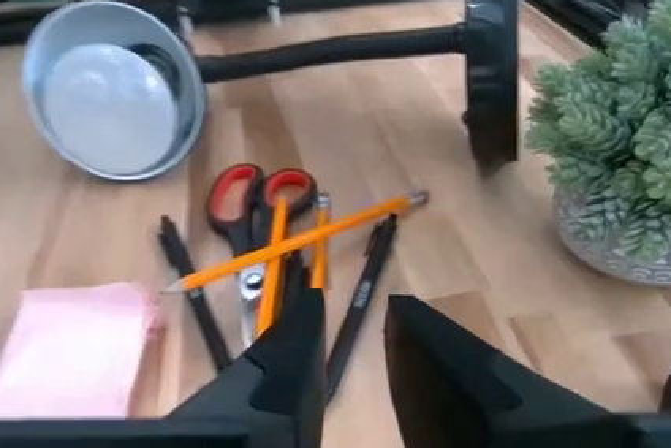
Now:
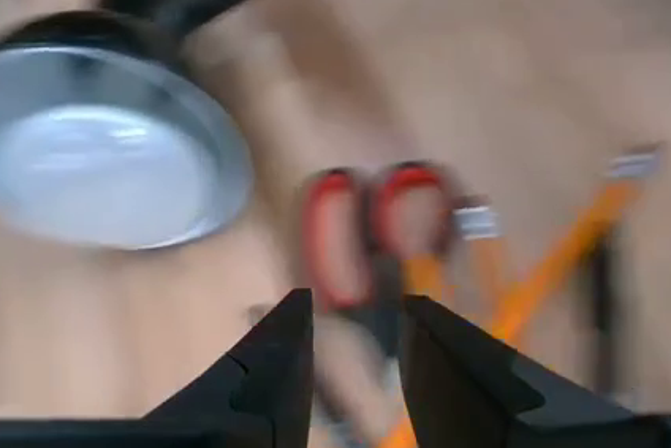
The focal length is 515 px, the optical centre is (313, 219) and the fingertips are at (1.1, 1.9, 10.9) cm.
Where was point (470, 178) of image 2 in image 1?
[323, 184]
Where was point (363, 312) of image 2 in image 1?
[234, 227]
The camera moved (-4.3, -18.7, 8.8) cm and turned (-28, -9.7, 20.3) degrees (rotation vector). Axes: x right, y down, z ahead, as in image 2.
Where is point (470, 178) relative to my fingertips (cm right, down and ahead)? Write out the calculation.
Match in image 1: (323, 184)
Lens distortion: small
With the camera's turn undone = (323, 184) rotated by (28, 9.7, -20.3) degrees = (354, -118)
Shift in y = -118 - 178 = -296 px
Pixels from centre = -118 - 219 = -337 px
Depth = (focal length * move down - pixels from centre * move ahead) / shift = (515 * (-18.7) - (-337) * 8.8) / (-296) = (-9630.5 - (-2965.6)) / (-296) = -6664.9 / (-296) = 22.5 cm
Right of the camera = (x - centre x) * depth / focal length = (470 - 313) * 22.5 / 515 = 6.9 cm
Down from the camera = (y - centre y) * depth / focal length = (178 - 219) * 22.5 / 515 = -1.8 cm
Offset = (right, down, depth) - fingertips = (6.9, -1.8, 22.5) - (1.1, 1.9, 10.9) = (5.8, -3.7, 11.6) cm
Between the fingers? no
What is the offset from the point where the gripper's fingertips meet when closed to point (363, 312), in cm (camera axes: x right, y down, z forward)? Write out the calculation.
Match in image 1: (234, 227)
Lens distortion: small
With the camera's turn undone = (234, 227) rotated by (28, 9.7, -20.3) degrees = (278, -23)
Shift in y = -23 - 312 = -335 px
Pixels from centre = -23 - 219 = -242 px
Depth = (focal length * move down - pixels from centre * move ahead) / shift = (515 * (-18.7) - (-242) * 8.8) / (-335) = (-9630.5 - (-2129.6)) / (-335) = -7500.9 / (-335) = 22.4 cm
Right of the camera = (x - centre x) * depth / focal length = (363 - 313) * 22.4 / 515 = 2.2 cm
Down from the camera = (y - centre y) * depth / focal length = (312 - 219) * 22.4 / 515 = 4.0 cm
Offset = (right, down, depth) - fingertips = (2.2, 4.0, 22.4) - (1.1, 1.9, 10.9) = (1.1, 2.1, 11.5) cm
Between the fingers? no
